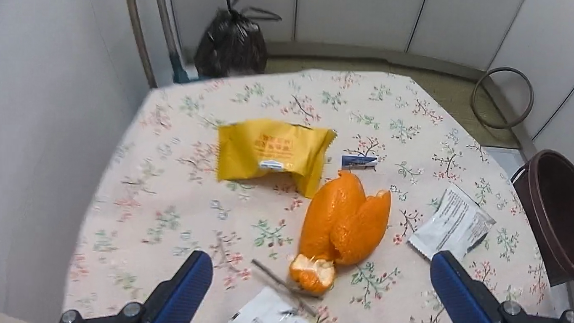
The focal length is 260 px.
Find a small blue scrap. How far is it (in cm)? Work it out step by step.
Pixel: (358, 161)
Edge pixels: (341, 162), (377, 162)
Size in pixels = 377 - 341 = 36 px
Physical size ≈ 4.3 cm
Depth = focal length × physical size / size in pixels = 260 × 4.3 / 36 = 31.1 cm
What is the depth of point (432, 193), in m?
0.295
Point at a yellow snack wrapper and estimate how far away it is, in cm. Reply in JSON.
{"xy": [269, 156], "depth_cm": 24.6}
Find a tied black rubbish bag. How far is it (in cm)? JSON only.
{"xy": [231, 42], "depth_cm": 55.6}
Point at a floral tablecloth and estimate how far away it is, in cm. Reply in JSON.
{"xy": [163, 211], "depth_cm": 23.9}
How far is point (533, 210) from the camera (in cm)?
28.3
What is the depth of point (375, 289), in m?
0.228
